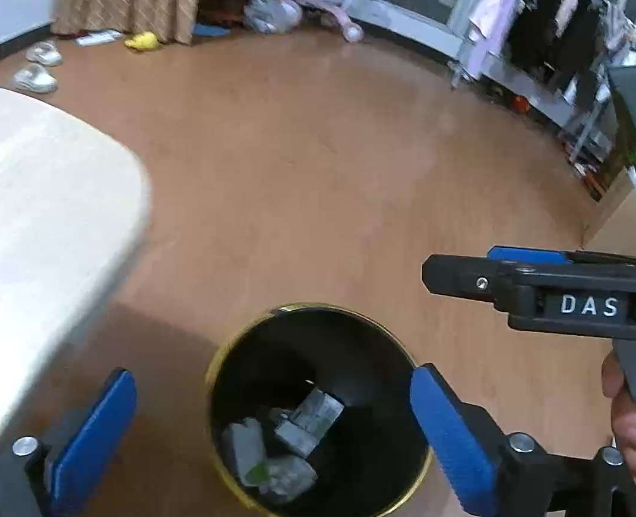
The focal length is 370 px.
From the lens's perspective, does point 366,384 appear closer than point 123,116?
Yes

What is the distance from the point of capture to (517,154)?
1736 mm

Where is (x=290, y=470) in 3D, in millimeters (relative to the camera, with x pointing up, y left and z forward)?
(-286, 29, 433)

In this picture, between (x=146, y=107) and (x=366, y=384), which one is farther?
(x=146, y=107)

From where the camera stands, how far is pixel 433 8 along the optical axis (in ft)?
7.841

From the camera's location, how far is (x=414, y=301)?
0.803 metres

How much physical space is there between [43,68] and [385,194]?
145.1cm

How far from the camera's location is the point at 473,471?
69 mm

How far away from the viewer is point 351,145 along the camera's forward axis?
46.37 inches

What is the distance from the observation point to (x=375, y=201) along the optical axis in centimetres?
100.3

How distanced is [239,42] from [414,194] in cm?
129.0

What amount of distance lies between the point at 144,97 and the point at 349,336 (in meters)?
1.096

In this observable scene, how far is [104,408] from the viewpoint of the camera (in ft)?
0.249

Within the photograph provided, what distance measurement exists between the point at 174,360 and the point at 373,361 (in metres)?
0.330

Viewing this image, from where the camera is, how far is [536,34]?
178.8 centimetres

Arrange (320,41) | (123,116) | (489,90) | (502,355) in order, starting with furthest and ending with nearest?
(489,90) > (320,41) > (123,116) > (502,355)

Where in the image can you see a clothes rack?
(547, 22)

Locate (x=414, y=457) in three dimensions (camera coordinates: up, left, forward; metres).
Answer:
(-0.216, -0.113, 0.351)
